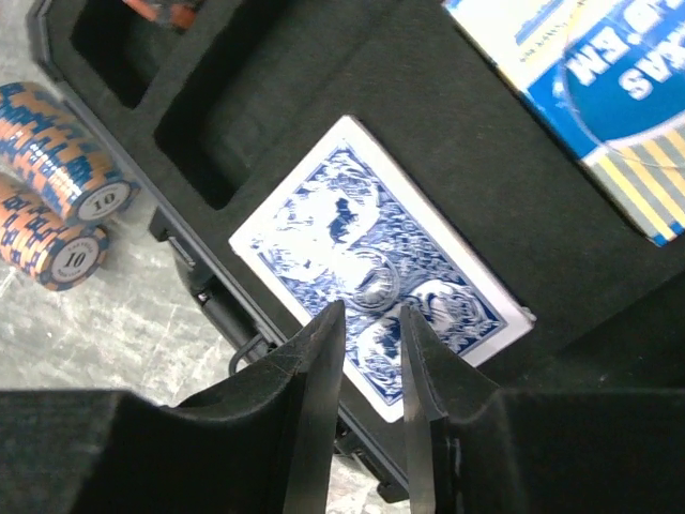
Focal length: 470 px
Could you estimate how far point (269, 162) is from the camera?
16.9 centimetres.
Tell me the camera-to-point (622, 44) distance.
The depth is 10.9 centimetres.
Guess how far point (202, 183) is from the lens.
I'd estimate 18.9 centimetres.
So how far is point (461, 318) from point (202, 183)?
That's roughly 11.3 centimetres.
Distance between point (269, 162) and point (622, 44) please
I get 11.5 centimetres.
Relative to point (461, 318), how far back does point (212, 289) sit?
8.6 centimetres behind.
